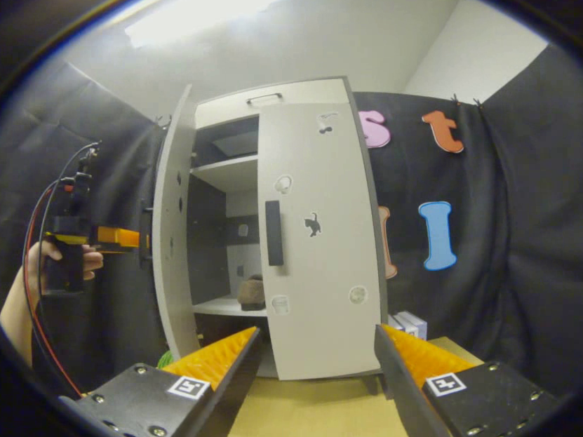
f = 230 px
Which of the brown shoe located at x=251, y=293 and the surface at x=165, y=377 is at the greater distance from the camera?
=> the brown shoe located at x=251, y=293
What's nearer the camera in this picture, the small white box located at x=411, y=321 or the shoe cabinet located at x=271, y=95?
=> the small white box
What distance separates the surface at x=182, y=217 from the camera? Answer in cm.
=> 55.9 centimetres
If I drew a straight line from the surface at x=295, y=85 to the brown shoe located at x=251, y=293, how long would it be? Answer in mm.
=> 718 millimetres
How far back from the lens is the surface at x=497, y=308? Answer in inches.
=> 25.2 inches
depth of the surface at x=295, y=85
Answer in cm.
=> 62.3 centimetres
